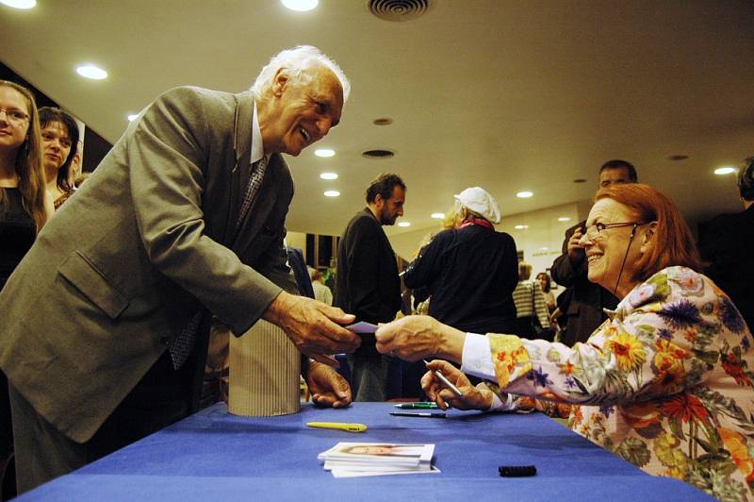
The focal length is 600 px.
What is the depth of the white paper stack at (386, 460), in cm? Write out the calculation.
Opposite edges: (317, 457), (434, 457)
True span ≈ 18.8 cm
Span in the image = 434 − 317 = 117 px
Depth = focal length × true span / span in the image = 600 × 18.8 / 117 = 96.4 cm
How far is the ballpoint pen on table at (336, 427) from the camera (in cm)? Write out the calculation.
Opposite edges: (306, 423), (367, 429)
True span ≈ 13.7 cm
Span in the image = √((367 − 306)² + (429 − 423)²) = 61 px
Depth = focal length × true span / span in the image = 600 × 13.7 / 61 = 134.8 cm
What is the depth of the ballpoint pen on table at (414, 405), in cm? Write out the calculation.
Opposite edges: (393, 405), (438, 405)
True span ≈ 13.1 cm
Span in the image = 438 − 393 = 45 px
Depth = focal length × true span / span in the image = 600 × 13.1 / 45 = 174.7 cm
